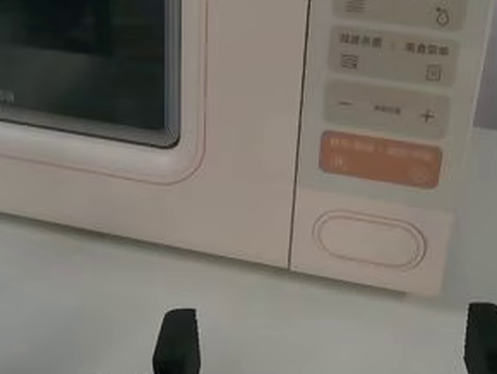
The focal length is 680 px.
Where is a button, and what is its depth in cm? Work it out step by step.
Pixel: (353, 235)
Edge pixels: (314, 229), (423, 248)
Span in the image = sqrt((423 - 314)**2 + (248 - 229)**2) = 111 px
Physical span ~ 5.7 cm
Depth = focal length * physical span / span in the image = 680 * 5.7 / 111 = 34.9 cm
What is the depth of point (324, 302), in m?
0.361
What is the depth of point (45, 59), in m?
0.358
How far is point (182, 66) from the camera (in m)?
0.337
